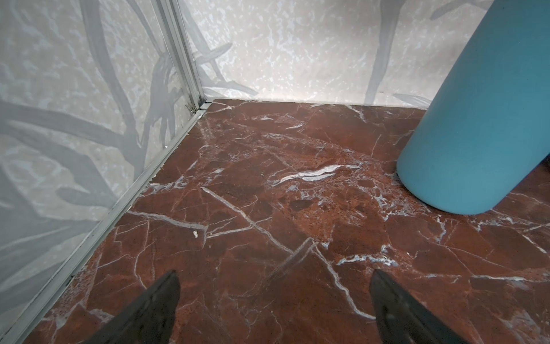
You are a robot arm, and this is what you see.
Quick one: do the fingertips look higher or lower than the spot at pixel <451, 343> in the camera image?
In the camera image, the fingertips appear higher than the spot at pixel <451, 343>.
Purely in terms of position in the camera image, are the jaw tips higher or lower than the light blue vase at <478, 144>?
The jaw tips are lower in the camera image.
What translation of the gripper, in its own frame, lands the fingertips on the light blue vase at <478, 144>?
Move 17.6 centimetres to the right, 3.3 centimetres up and 9.5 centimetres forward.
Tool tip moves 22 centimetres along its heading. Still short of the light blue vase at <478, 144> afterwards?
No
